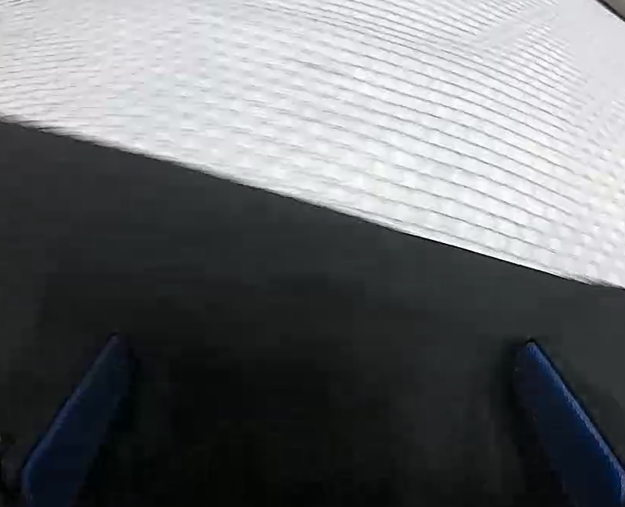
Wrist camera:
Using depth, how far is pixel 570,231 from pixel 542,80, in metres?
0.087 metres
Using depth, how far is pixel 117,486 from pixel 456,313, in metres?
0.103 metres
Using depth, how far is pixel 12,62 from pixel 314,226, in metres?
0.142 metres
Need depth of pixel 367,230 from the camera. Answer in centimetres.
14.4 centimetres
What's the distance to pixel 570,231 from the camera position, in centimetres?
14.4 centimetres
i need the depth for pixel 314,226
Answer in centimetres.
14.3 centimetres
